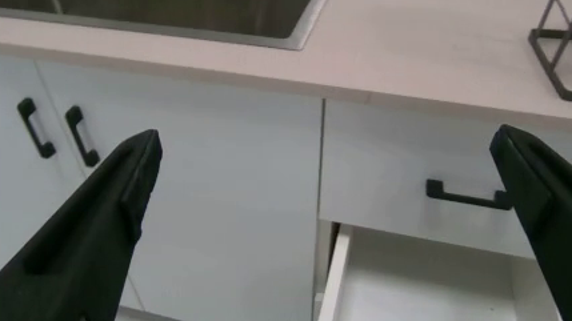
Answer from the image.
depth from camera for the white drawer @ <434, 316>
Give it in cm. That's 71cm.
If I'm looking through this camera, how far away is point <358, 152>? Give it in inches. That's 21in.
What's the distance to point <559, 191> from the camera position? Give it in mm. Depth: 102mm.
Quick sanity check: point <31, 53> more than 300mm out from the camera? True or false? true
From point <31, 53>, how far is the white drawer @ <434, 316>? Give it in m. I'd say 0.70m.
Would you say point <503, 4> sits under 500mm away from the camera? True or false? false
